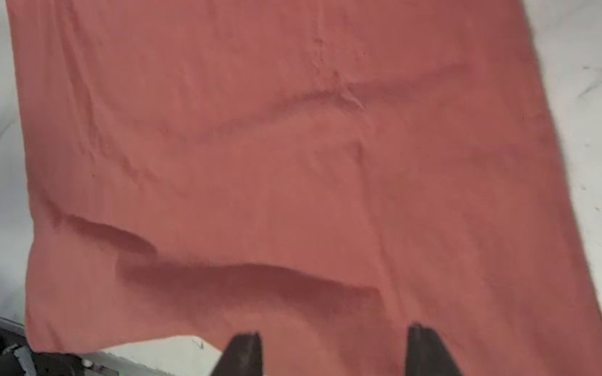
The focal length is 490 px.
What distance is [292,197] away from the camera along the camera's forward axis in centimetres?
31.4

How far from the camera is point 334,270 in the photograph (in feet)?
1.001

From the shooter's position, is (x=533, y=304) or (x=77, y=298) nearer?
(x=533, y=304)

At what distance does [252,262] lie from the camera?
34.4cm

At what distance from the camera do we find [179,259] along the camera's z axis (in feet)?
1.287

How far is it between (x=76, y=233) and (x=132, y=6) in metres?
0.202

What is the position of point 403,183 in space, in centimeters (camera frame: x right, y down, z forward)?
(5.6, -0.4, 26.6)

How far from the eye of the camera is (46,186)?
50.4 centimetres

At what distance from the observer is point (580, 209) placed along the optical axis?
216 millimetres

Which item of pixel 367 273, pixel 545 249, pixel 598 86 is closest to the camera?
pixel 598 86

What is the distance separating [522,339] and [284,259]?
0.145m

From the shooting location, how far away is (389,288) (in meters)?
0.284

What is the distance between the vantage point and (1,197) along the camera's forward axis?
570mm

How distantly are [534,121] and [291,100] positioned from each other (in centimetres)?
14.2

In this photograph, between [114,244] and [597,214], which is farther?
[114,244]

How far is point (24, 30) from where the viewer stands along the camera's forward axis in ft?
1.604

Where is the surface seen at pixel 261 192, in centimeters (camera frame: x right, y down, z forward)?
(-2.5, 0.1, 32.9)

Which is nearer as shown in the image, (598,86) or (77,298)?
(598,86)

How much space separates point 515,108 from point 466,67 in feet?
0.098

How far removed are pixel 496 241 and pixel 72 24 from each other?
392 millimetres

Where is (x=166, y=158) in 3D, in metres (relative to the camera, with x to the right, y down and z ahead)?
(-0.101, -0.024, 0.383)

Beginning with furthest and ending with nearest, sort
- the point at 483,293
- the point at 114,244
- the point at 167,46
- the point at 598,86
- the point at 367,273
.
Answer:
the point at 114,244
the point at 167,46
the point at 367,273
the point at 483,293
the point at 598,86

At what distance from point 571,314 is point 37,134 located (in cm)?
48.2
